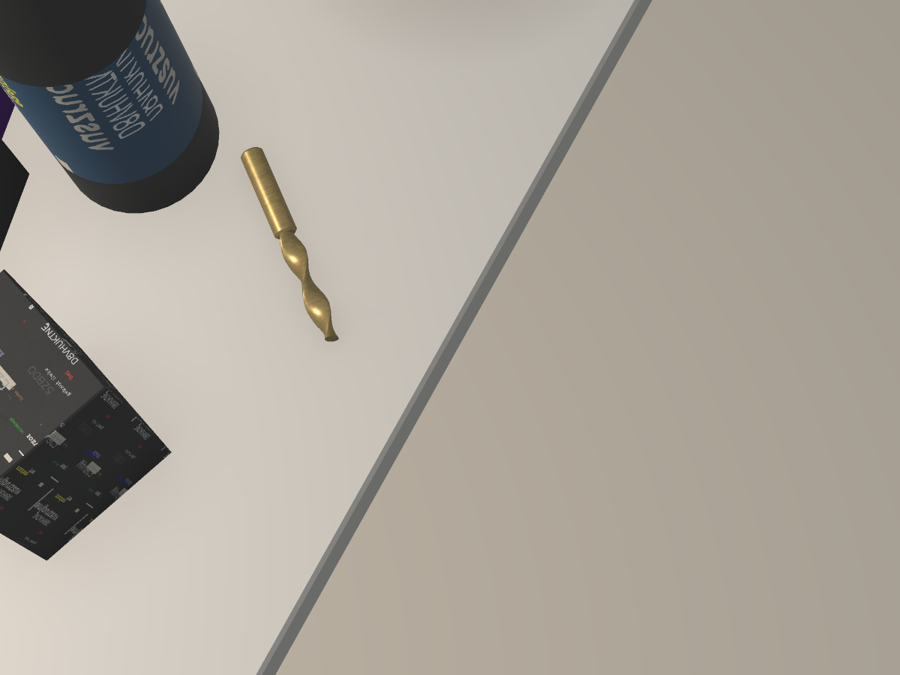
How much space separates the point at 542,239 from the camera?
5.252ft

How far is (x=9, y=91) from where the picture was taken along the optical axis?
796mm

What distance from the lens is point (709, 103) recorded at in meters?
1.622

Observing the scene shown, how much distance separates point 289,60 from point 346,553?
0.681 m

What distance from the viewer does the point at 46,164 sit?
0.928m

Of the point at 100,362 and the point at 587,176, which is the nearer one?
the point at 100,362

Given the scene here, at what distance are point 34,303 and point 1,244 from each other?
145mm

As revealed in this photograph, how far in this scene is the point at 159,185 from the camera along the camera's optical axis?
892 mm

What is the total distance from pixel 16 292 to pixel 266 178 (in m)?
0.161

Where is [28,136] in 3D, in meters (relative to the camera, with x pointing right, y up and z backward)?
(-0.202, 0.097, -0.933)

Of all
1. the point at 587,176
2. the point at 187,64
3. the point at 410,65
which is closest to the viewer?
the point at 187,64

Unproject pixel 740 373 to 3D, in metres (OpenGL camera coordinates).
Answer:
(0.233, -0.029, -1.557)

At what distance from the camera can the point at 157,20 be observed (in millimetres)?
798

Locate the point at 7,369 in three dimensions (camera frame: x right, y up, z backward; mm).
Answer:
(-176, -13, -775)

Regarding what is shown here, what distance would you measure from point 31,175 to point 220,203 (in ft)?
0.305

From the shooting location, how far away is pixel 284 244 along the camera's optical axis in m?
0.898

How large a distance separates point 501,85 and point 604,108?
0.719 meters

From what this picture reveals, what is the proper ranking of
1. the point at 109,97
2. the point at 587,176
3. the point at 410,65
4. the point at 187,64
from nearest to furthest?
the point at 109,97, the point at 187,64, the point at 410,65, the point at 587,176

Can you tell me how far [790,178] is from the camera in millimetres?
1598

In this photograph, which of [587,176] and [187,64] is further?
[587,176]

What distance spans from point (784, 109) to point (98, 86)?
0.936 metres

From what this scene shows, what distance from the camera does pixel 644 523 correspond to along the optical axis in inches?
60.23

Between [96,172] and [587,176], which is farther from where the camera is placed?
[587,176]
